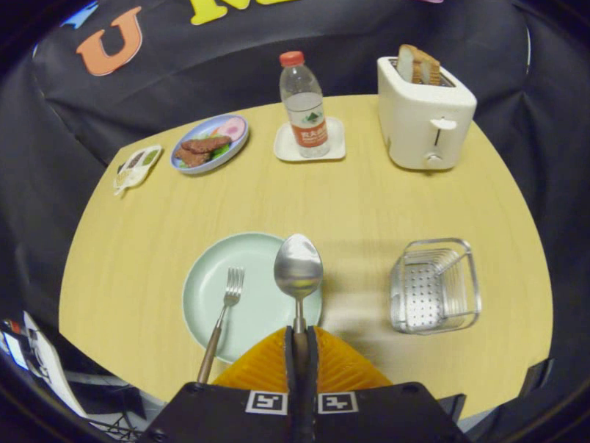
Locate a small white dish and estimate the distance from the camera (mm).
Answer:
(137, 166), 544 mm

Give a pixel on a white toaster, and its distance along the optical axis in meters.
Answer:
[423,122], 0.258 meters

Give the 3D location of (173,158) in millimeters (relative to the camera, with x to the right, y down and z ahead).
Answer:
(-289, -172, 490)

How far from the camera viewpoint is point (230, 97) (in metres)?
0.64

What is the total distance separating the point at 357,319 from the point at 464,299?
15.6 cm

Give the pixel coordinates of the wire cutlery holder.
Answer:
[435, 286]

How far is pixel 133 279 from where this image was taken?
37.7 centimetres

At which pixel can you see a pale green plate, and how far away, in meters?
(211, 298), 0.321 meters

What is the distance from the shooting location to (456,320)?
0.23 meters

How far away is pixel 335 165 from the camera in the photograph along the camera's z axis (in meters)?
0.41

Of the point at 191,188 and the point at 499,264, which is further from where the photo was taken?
the point at 191,188

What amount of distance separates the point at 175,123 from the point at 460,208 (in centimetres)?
89.5

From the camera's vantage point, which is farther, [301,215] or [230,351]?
[301,215]

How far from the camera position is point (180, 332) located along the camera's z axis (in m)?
0.31

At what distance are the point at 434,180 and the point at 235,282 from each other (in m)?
0.37

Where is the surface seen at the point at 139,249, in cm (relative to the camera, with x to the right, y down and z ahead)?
(-32.6, 6.4, 41.2)

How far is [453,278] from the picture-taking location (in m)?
0.27

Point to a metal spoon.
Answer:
(298, 269)

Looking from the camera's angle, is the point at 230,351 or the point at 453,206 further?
the point at 453,206

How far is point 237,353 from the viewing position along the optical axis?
10.43 inches

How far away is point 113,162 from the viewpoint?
0.66 metres

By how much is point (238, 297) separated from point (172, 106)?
2.475ft

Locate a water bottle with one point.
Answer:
[304,105]
